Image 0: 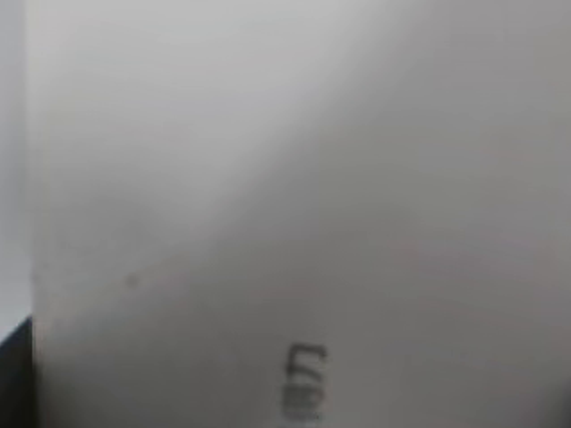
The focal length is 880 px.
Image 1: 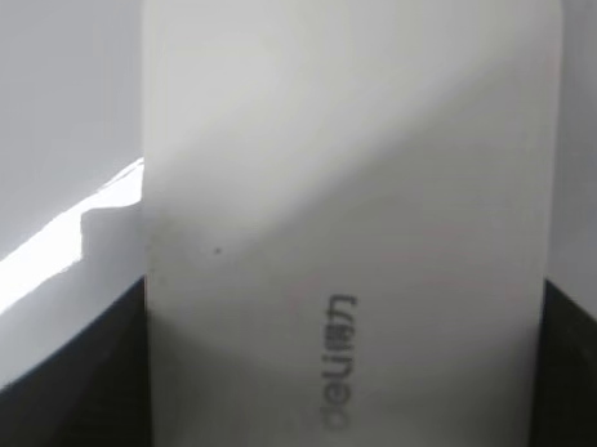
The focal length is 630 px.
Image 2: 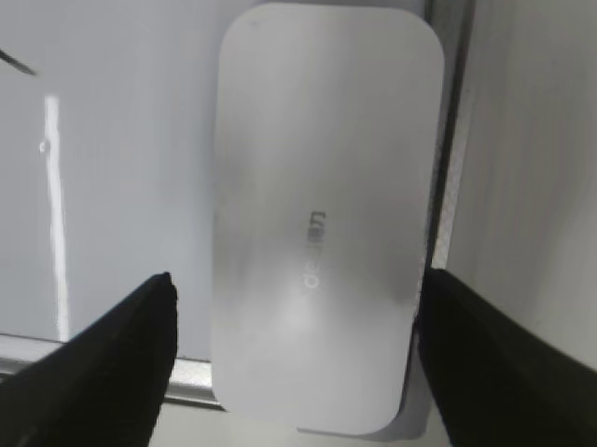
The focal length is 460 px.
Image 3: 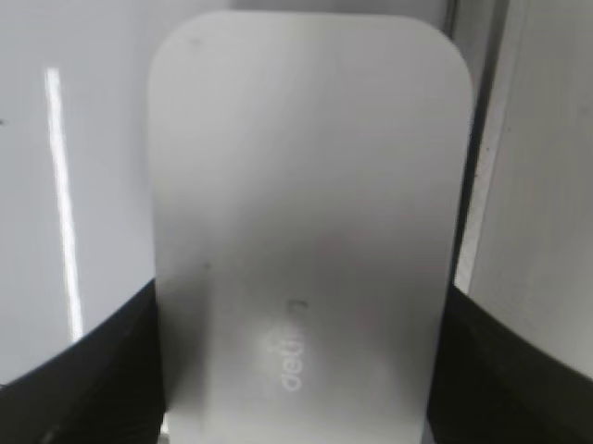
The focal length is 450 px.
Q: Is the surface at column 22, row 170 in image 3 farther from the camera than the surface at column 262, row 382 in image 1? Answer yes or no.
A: Yes
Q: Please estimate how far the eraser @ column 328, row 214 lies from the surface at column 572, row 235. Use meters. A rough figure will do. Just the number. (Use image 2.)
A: 0.09
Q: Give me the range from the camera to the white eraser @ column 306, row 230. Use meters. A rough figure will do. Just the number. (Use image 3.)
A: 0.09
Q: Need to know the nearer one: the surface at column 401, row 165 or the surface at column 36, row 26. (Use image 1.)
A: surface at column 401, row 165
